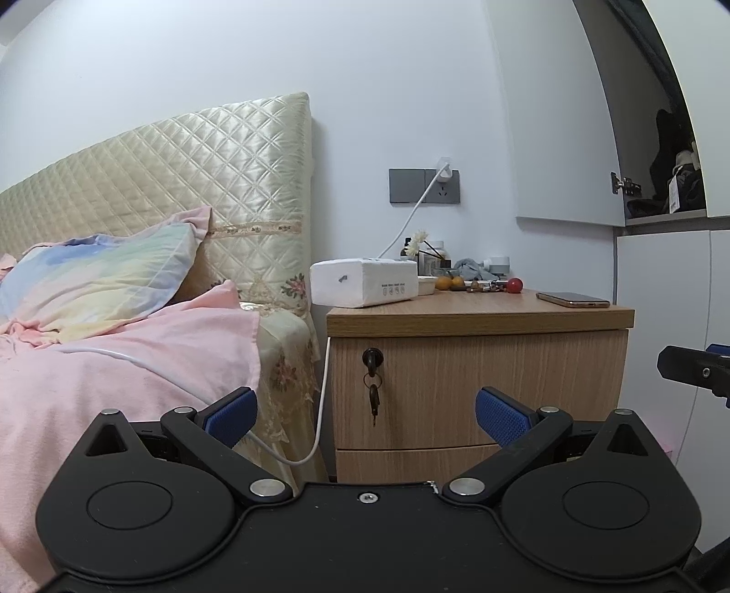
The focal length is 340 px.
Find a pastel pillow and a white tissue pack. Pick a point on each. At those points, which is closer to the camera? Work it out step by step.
Pastel pillow: pixel (85, 297), depth ≈ 36.5 cm
White tissue pack: pixel (341, 283), depth ≈ 40.8 cm
Comparison: 36.5 < 40.8
Closer: pastel pillow
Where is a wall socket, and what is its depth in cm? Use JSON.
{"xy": [406, 184], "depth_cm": 76.2}
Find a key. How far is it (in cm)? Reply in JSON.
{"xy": [373, 390], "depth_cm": 35.0}
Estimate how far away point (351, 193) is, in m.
0.771
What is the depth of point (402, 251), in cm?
76.4
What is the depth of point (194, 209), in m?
0.642
